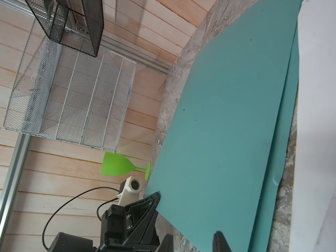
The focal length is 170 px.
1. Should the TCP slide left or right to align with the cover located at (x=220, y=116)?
Right
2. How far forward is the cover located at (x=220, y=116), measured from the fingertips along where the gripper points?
164 millimetres
